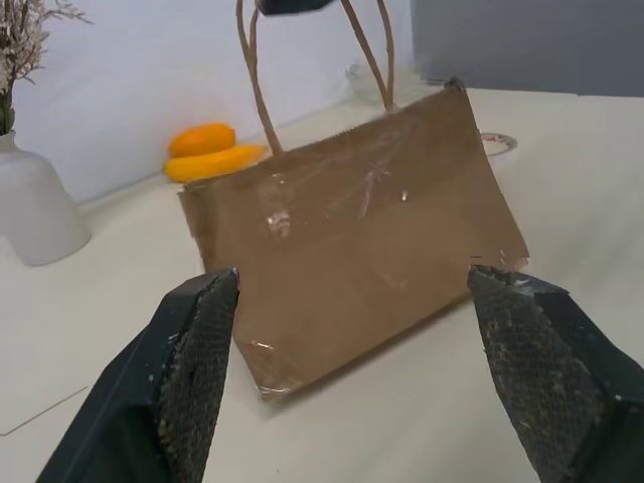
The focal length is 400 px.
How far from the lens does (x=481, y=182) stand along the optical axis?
0.915 feet

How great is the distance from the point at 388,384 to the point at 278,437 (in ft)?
0.23

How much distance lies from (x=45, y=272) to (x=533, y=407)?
0.52 metres

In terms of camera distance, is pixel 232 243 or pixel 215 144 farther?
pixel 215 144

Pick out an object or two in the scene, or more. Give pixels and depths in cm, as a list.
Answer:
- orange fruit [202,137]: 66.3 cm
- banana [213,162]: 60.7 cm

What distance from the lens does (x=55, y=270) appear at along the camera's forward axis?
45.5 cm

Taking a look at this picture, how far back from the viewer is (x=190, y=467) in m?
0.07

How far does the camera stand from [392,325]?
25.0 centimetres

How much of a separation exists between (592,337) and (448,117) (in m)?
0.24

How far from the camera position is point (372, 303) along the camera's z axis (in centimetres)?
25.0

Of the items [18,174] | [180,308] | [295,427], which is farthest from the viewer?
[18,174]

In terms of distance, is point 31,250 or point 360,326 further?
point 31,250

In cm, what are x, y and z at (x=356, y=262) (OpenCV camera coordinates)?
(2.2, 1.0, 25.1)

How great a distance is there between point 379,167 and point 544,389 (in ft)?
0.68

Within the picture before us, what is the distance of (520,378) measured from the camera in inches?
2.96

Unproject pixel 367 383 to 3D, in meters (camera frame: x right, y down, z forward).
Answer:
(0.028, 0.082, 0.237)

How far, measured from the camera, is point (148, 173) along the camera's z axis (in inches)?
26.83

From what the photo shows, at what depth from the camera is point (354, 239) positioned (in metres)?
0.25
